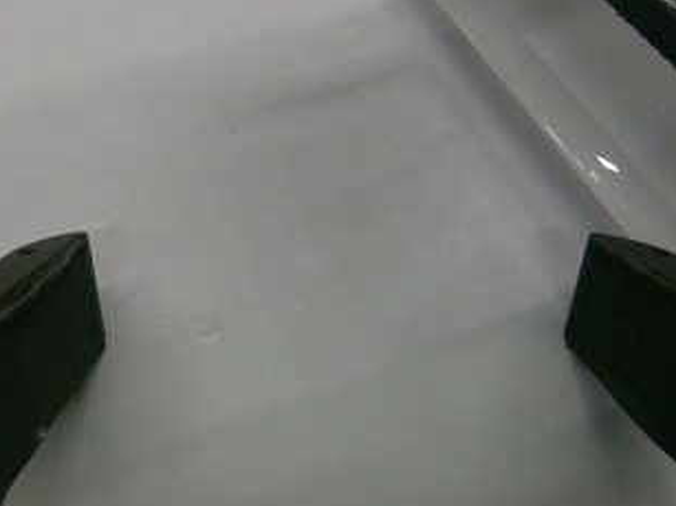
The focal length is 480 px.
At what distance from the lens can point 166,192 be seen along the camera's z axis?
0.15 m

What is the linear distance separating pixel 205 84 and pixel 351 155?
57mm

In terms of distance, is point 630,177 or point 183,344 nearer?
point 183,344

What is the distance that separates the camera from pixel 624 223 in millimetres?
153

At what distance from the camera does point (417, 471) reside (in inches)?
4.80

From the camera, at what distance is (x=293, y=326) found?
13.4cm

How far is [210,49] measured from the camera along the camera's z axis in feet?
0.56

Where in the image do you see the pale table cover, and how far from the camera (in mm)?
[300, 214], 147 mm

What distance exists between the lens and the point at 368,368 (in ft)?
0.43

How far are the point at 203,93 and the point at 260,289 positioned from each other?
2.92 inches

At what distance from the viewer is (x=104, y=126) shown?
0.15 metres

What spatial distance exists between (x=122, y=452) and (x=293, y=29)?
0.15m

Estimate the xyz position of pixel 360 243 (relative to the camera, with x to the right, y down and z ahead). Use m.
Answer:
(0.006, -0.003, 0.145)

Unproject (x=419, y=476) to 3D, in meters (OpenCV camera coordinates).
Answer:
(0.020, 0.057, 0.122)

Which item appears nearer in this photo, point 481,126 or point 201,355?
point 201,355

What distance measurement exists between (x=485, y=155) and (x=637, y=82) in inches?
2.56

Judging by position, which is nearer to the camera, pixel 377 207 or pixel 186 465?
pixel 186 465

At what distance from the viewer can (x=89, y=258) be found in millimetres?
95
